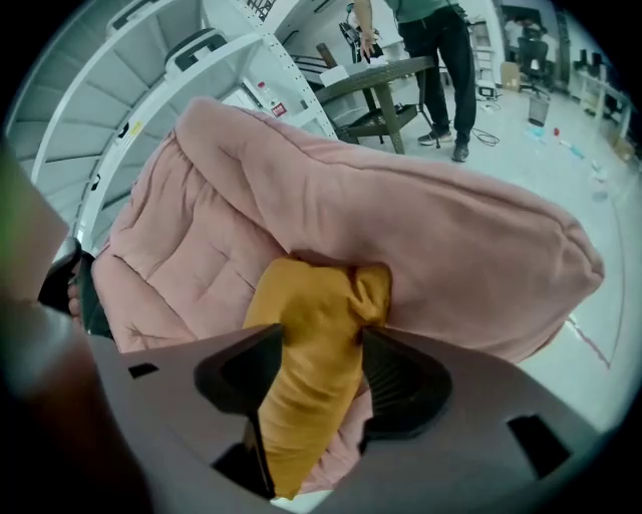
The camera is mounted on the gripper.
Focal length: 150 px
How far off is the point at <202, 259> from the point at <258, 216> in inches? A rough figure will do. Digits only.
8

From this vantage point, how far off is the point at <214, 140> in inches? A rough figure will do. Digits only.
8

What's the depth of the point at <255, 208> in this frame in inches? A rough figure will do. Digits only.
11

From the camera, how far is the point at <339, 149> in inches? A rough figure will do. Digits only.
5

